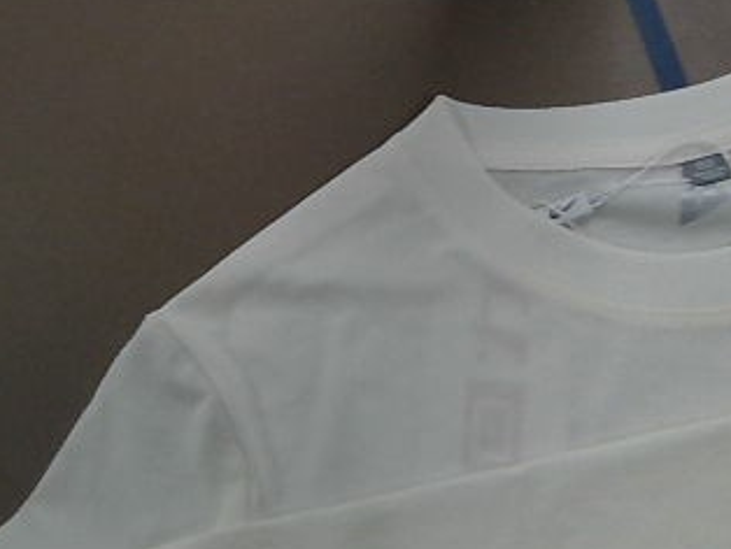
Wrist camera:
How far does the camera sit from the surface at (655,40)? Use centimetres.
40.2 centimetres
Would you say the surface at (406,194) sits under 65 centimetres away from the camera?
yes
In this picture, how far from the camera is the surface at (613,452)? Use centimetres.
36.0 centimetres
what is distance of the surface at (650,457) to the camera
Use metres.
0.359 metres
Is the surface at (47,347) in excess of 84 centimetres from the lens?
no
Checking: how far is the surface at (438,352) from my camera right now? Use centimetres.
37.6 centimetres
